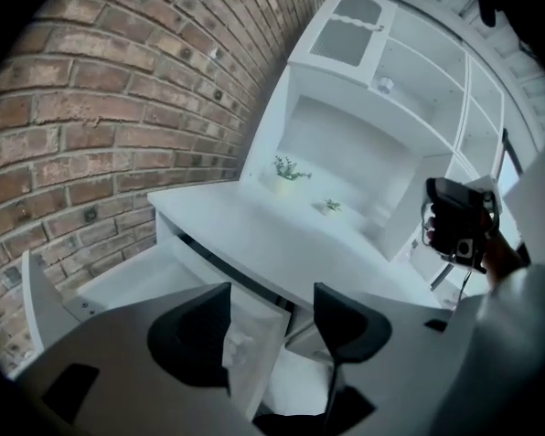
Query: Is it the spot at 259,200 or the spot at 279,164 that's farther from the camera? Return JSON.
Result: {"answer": "spot at 279,164"}
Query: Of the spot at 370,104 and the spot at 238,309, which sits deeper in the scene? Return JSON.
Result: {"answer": "spot at 370,104"}
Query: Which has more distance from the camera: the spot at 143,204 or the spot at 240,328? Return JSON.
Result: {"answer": "spot at 143,204"}
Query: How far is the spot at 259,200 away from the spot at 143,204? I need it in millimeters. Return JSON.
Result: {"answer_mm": 361}
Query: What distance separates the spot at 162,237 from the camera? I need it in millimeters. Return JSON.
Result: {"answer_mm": 293}
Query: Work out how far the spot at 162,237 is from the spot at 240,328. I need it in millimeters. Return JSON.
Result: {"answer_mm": 289}
